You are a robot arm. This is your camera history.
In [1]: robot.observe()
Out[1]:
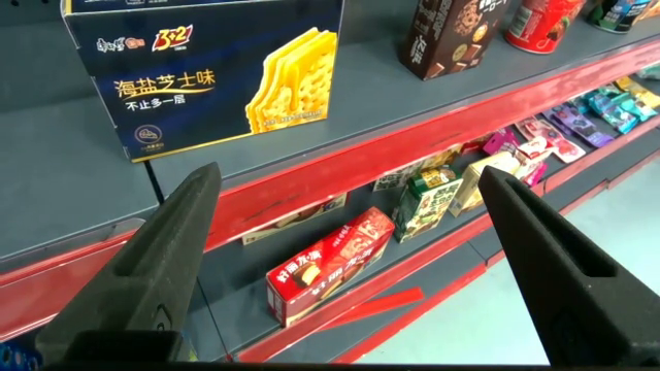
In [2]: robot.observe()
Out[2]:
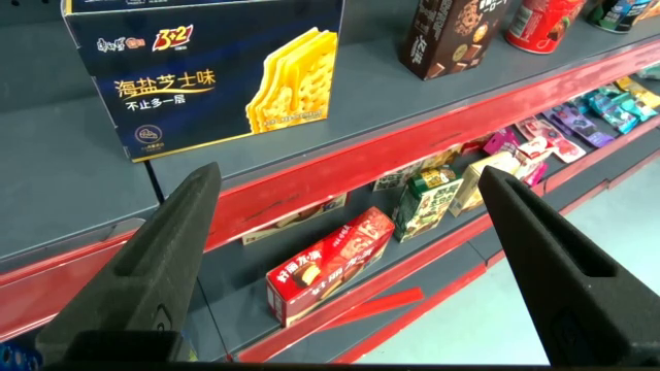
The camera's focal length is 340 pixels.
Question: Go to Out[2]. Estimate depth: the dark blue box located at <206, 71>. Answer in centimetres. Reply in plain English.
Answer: The photo places the dark blue box located at <206, 71> at a depth of 21.7 centimetres.

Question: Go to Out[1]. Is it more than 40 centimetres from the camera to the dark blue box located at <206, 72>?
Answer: No.

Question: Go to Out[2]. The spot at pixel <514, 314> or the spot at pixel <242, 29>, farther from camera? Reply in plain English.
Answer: Comparing how far the spot at pixel <514, 314> and the spot at pixel <242, 29> are from the camera, the farther is the spot at pixel <514, 314>.

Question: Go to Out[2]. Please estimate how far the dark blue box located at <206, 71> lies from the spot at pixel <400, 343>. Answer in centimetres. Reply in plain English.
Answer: Going straight from the dark blue box located at <206, 71> to the spot at pixel <400, 343> covers 107.6 centimetres.

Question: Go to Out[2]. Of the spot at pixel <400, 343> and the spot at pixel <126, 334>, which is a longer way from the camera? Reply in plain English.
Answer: As for the spot at pixel <400, 343> and the spot at pixel <126, 334>, the farther away is the spot at pixel <400, 343>.

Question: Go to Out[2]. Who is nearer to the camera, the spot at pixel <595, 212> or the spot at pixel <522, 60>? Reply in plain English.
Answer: Between the spot at pixel <595, 212> and the spot at pixel <522, 60>, the lens is nearest to the spot at pixel <522, 60>.

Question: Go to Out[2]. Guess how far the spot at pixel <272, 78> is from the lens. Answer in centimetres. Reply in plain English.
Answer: The distance from the camera to the spot at pixel <272, 78> is 24.2 centimetres.

